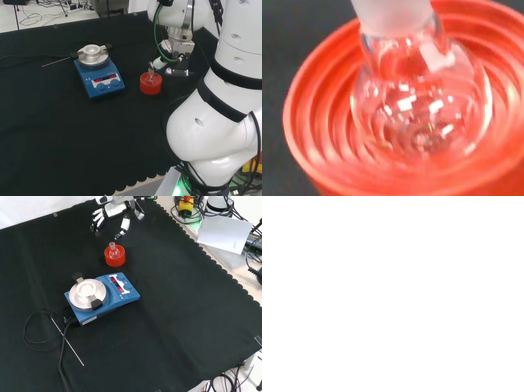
Estimate the camera's range to the surface at (469,29). (Unit: centimeters)
21.2 centimeters

Of the surface at (273,13) and the surface at (439,83), which has the smaller depth?
The surface at (439,83)

Does the surface at (270,47) fall at a range of less than 70 centimeters from the camera?
Yes

how far away is the surface at (411,112) from the camera in this shot
(Unit: centimeters)
18.4 centimeters

does the surface at (272,46) exceed 44 centimeters in distance from the camera
No

Measure the straight-line distance from the surface at (272,46) to the surface at (279,123). (Unit: centimeters)
5.6 centimeters

